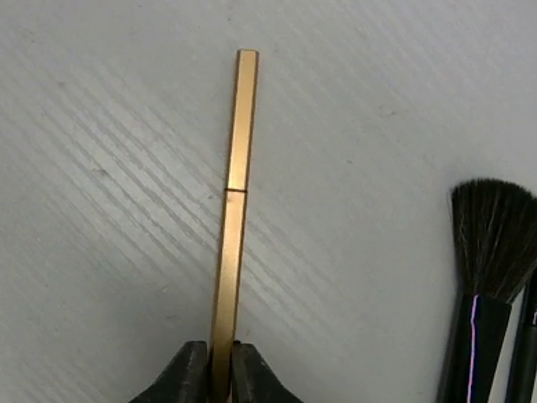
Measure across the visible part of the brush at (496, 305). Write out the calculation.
Real span ≈ 5.9 cm
Edge pixels: (489, 393), (506, 183)
Span in the image = sqrt((506 - 489)^2 + (393 - 183)^2) = 211 px
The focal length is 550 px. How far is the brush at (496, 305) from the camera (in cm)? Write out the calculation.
Distance from the camera = focal length * real span / span in the image = 550 * 5.9 / 211 = 15.4 cm
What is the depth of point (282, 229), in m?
0.154
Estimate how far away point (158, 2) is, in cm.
15.4
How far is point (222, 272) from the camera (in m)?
0.152
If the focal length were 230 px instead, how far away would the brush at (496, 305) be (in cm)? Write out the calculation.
Distance from the camera = focal length * real span / span in the image = 230 * 5.9 / 211 = 6.4 cm
